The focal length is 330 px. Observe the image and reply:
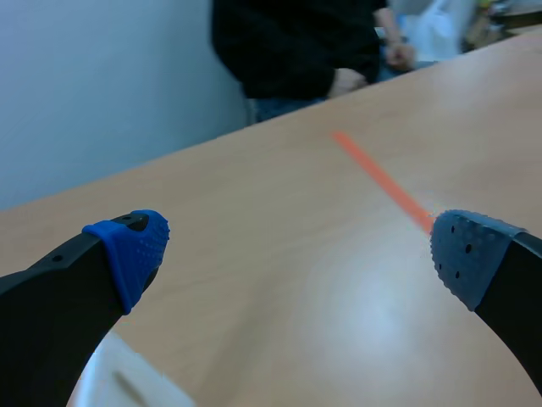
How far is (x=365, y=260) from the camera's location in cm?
35.1

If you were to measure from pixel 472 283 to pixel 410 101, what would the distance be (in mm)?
505

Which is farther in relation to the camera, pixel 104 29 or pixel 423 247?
pixel 104 29

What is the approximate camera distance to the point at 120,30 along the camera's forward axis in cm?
73.5

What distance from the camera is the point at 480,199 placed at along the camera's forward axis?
379 mm

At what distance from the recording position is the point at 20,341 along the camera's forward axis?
0.199 ft

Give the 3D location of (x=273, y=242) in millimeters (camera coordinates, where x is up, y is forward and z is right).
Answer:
(-37, 386, 0)

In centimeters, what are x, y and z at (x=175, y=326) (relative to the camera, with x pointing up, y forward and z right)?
(-11.8, 33.4, -9.9)

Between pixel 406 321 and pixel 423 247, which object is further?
pixel 423 247

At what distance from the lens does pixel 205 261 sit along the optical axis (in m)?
0.383

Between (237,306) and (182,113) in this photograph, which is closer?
(237,306)

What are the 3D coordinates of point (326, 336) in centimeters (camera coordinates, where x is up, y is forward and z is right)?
(-11.6, 30.5, 4.8)

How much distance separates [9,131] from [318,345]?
2.507 ft

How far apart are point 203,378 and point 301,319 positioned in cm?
10.3

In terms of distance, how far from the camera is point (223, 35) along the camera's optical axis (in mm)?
754

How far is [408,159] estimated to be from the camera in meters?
0.440

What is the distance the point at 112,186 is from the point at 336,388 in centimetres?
42.1

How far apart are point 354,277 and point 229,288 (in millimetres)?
131

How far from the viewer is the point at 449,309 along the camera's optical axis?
0.302 metres

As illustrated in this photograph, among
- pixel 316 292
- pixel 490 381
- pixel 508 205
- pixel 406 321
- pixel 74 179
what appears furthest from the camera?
pixel 74 179

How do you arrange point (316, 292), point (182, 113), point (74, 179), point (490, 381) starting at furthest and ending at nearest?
point (182, 113) → point (74, 179) → point (316, 292) → point (490, 381)

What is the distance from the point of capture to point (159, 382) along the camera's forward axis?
0.298 m

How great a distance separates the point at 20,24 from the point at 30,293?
798 mm
